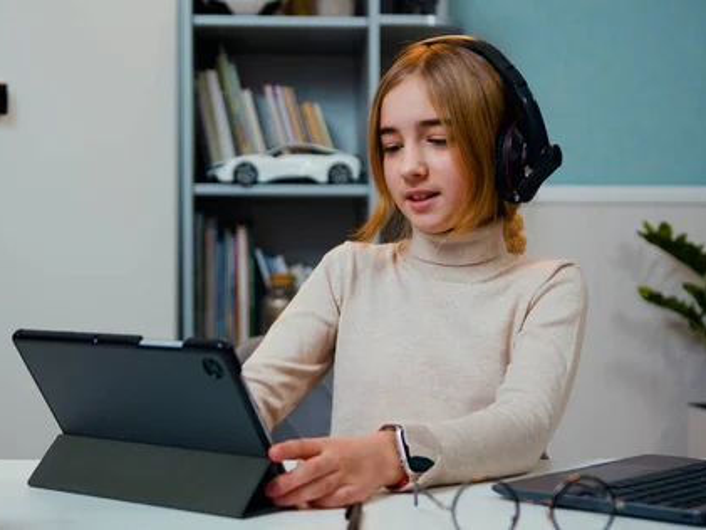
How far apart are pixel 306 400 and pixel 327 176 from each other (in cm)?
92

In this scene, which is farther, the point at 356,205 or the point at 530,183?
the point at 356,205

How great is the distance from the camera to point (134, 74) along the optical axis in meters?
2.57

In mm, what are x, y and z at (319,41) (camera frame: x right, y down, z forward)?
(-78, -518, 2793)

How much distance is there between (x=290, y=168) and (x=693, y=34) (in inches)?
43.9

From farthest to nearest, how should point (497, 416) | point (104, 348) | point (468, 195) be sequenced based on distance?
1. point (468, 195)
2. point (497, 416)
3. point (104, 348)

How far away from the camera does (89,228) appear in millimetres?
2565

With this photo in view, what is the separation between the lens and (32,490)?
1087 millimetres

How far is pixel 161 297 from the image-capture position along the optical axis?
101 inches

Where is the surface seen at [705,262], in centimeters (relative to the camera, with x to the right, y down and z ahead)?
(83, -1, 284)

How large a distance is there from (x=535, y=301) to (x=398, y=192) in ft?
0.67

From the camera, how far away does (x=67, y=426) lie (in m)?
1.13

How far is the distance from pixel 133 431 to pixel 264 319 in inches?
67.0

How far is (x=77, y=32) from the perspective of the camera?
2563 mm

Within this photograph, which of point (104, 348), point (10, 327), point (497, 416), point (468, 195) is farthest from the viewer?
point (10, 327)

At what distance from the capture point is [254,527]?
93 centimetres

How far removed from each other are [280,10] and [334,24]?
0.55 feet

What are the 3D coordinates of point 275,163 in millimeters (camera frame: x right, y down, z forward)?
(-170, -224, 2665)

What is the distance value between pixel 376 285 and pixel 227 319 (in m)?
1.25

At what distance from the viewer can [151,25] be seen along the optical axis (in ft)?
8.45

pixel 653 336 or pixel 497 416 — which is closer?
pixel 497 416

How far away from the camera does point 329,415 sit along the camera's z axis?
1840 millimetres

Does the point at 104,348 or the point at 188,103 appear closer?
the point at 104,348
